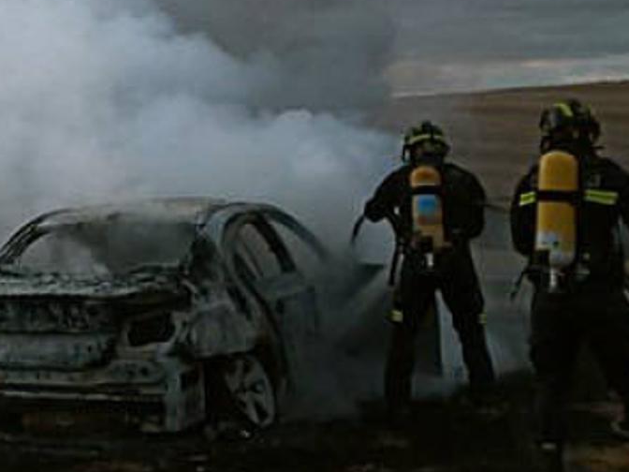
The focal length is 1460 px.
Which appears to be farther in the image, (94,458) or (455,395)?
(455,395)

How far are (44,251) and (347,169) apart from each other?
17.5 ft

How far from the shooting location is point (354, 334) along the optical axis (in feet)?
30.5

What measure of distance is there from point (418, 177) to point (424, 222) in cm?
28

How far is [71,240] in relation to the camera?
8533 mm

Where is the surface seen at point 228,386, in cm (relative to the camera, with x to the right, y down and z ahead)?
(-47, 82, 792)

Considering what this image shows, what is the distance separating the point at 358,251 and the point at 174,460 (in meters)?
4.87

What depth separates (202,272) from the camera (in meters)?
7.92

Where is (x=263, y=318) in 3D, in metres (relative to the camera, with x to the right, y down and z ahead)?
(-0.29, 0.47, 8.20)

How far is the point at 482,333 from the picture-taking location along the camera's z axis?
341 inches

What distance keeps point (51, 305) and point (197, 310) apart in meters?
0.77

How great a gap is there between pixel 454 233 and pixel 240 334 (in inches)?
56.1

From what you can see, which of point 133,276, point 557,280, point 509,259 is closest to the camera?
point 557,280

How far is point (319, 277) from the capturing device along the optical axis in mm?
9353

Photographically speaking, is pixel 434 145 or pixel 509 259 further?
pixel 509 259

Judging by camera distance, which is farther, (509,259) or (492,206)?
(509,259)

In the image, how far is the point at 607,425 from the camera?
328 inches

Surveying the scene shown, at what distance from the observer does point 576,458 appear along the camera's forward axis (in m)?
7.46

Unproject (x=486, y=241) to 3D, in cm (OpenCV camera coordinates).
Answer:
(218, 7, 1864)

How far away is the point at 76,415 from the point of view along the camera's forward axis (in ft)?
25.0

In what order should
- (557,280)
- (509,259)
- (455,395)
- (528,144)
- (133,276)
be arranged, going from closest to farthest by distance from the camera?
(557,280) < (133,276) < (455,395) < (509,259) < (528,144)

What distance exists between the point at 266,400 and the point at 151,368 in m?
0.98

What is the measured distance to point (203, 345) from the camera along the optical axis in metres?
7.64
